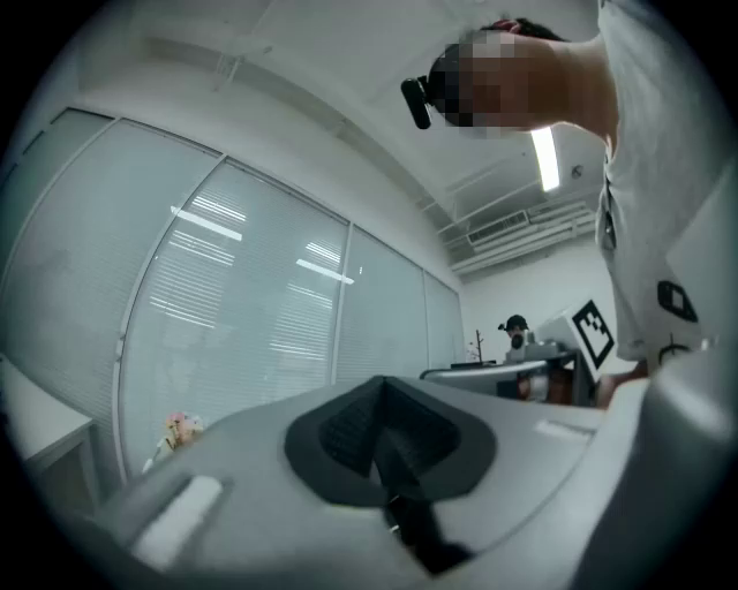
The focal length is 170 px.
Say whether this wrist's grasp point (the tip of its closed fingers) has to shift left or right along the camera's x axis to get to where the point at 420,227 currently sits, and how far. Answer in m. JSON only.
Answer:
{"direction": "right", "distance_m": 0.711}

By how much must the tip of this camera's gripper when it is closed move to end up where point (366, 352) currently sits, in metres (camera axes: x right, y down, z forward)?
(-0.071, 0.413, 1.242)

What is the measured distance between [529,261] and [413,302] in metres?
2.179

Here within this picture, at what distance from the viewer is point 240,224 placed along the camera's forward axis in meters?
0.939

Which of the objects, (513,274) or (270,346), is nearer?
(270,346)

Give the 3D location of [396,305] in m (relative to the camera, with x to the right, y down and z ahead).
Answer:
(0.223, 0.118, 1.722)

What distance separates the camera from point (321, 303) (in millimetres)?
1201

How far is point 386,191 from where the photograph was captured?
2179 millimetres

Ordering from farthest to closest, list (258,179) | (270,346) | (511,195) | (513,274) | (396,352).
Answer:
(513,274)
(511,195)
(396,352)
(258,179)
(270,346)

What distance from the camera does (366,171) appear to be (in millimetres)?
1982

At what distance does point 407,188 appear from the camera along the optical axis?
2442mm

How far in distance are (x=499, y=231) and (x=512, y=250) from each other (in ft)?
1.347

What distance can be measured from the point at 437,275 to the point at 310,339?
200.4cm

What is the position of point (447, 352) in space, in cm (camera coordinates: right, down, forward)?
(102.4, 80.3, 222.8)

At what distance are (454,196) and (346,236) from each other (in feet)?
6.727

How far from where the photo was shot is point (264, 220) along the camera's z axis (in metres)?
1.058

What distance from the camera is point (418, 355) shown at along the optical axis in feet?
5.815

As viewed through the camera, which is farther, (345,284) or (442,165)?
(442,165)

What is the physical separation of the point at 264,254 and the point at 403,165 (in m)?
2.040

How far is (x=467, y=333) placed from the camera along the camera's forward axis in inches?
105.46

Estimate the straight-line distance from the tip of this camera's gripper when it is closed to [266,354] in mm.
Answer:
1049

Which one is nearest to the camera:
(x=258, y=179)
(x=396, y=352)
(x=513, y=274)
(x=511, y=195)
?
(x=258, y=179)

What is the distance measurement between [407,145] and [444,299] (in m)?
2.188

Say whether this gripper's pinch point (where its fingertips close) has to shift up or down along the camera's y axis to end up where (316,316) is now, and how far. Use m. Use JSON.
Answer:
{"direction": "down", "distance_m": 0.100}

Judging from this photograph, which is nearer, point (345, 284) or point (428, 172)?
point (345, 284)

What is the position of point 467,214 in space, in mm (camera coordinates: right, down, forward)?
(1530, -1301, 2491)

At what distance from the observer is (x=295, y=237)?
47.00 inches
